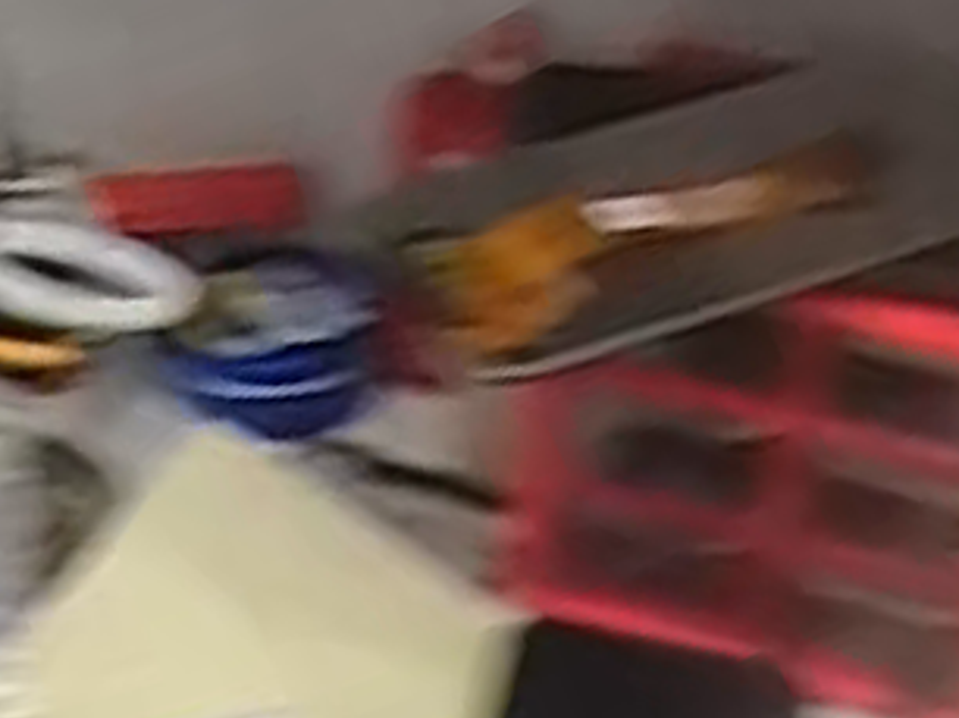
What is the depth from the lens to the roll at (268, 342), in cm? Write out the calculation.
Edges: (154, 343), (382, 343)
True span parallel to the image plane ≈ 6.4 cm
Apparent span = 382 - 154 = 228 px
Focal length ≈ 2240 px
Distance = focal length * true span / apparent span = 2240 * 6.4 / 228 = 62.9 cm
